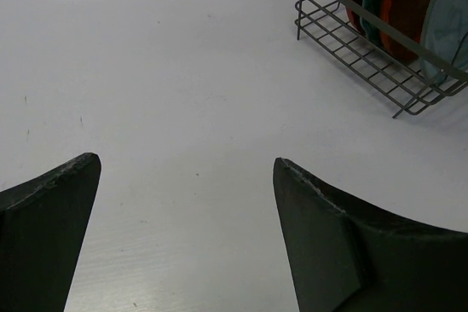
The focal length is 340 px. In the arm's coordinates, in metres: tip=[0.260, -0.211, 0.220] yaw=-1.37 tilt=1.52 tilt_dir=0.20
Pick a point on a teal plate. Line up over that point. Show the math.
Teal plate: at (447, 27)
Spot straight below the gripper: (181, 274)
Offset right in the image: about 0.288 m
Offset up in the image: about 0.237 m
Image right, in the arm's axes = (cos(yaw), sin(yaw)) = (cos(-1.37), sin(-1.37)) = (0.199, -0.980)
Image up, in the arm's axes = (-sin(yaw), cos(yaw)) = (0.980, 0.199)
Move = offset right * image right + offset up * image up = 0.288 * (0.199, -0.980) + 0.237 * (0.980, 0.199) = (0.290, -0.235) m
Goal = tip + move = (0.260, -0.211) + (0.290, -0.235) = (0.550, -0.446) m
Distance to move = sqrt(0.290^2 + (-0.235)^2) = 0.373 m
Already lined up (within 0.02 m)? 0.373 >= 0.02, so no
